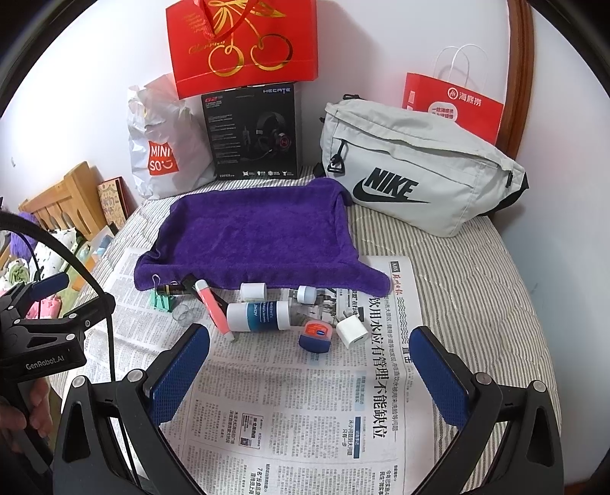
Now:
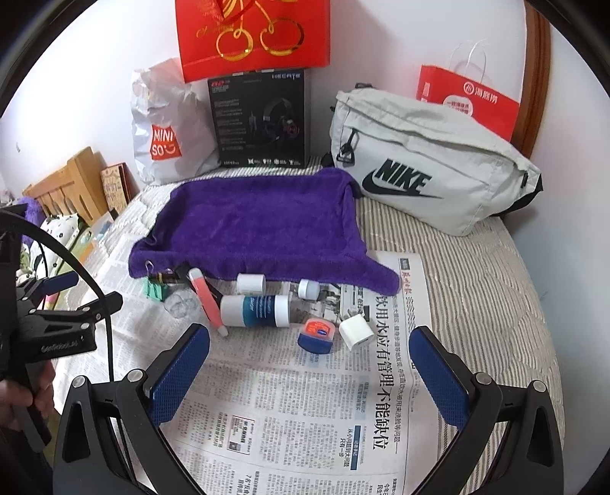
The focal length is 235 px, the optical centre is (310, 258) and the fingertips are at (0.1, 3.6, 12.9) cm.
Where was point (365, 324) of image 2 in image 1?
[360, 324]
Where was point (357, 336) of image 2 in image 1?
[353, 335]
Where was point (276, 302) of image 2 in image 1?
[277, 307]
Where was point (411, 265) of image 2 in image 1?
[401, 268]
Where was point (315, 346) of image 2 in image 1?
[314, 346]
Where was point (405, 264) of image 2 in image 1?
[395, 267]
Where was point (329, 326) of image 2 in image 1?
[326, 327]
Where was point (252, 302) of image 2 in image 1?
[255, 308]
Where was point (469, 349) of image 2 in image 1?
[460, 343]
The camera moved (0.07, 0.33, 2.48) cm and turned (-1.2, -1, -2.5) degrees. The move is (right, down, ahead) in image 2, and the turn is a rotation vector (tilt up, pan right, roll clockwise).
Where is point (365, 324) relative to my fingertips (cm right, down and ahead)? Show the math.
In image 1: (360, 324)
Lens distortion: small
With the camera's turn undone = (360, 324) rotated by (1.2, 1, 2.5) degrees = (361, 321)
Shift in x = 361 - 365 = -4 px, too small to triangulate
Depth by eye ≈ 23.5 cm
Right of the camera ≈ 5.8 cm
Down from the camera ≈ 6.9 cm
From the fingertips = (right, down, depth) - fingertips = (5.8, 6.9, 23.5) - (0.1, 3.6, 12.9) = (5.7, 3.3, 10.6) cm
Between the fingers? no
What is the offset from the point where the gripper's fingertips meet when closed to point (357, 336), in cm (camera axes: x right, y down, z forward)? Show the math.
In image 1: (353, 335)
Lens distortion: small
With the camera's turn undone = (353, 335) rotated by (1.2, 1, 2.5) degrees = (354, 332)
Shift in y = 332 - 336 = -4 px, too small to triangulate
Depth by eye ≈ 22.7 cm
Right of the camera ≈ 4.8 cm
Down from the camera ≈ 8.0 cm
From the fingertips = (right, down, depth) - fingertips = (4.8, 8.0, 22.7) - (0.1, 3.6, 12.9) = (4.7, 4.4, 9.8) cm
Between the fingers? no
